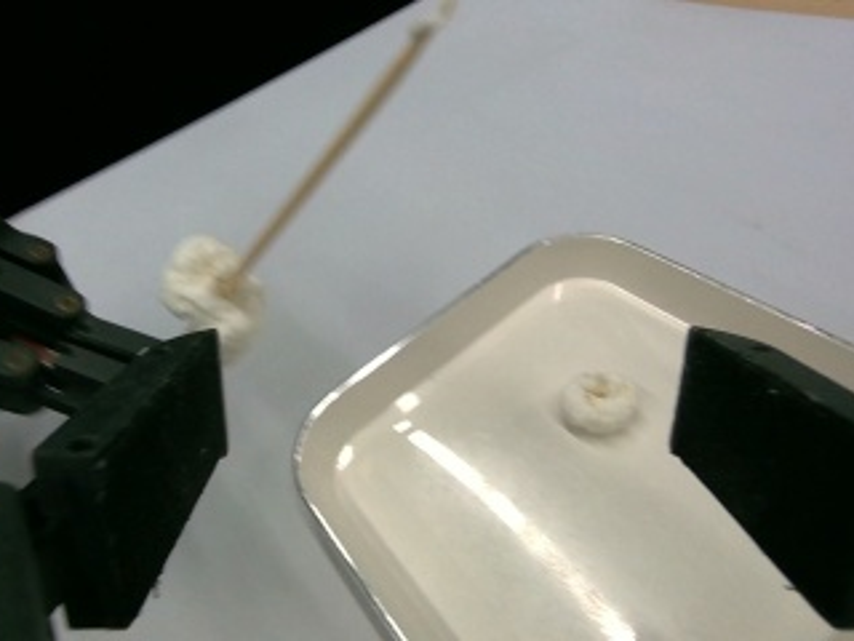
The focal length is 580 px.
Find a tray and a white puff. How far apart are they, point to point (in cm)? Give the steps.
Tray: pixel (513, 527), depth ≈ 17.4 cm
White puff: pixel (599, 393), depth ≈ 18.4 cm
Difference across the image ≈ 4.9 cm
Depth difference = 18.4 - 17.4 = 1.0 cm
Distance = sqrt(difference across the image^2 + depth difference^2) = sqrt(4.9^2 + 1.0^2) = 5.0 cm
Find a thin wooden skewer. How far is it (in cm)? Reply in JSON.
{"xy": [374, 94], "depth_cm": 38.2}
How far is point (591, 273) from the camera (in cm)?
23.1
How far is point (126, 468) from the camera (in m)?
0.07
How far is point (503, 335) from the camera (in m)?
0.23
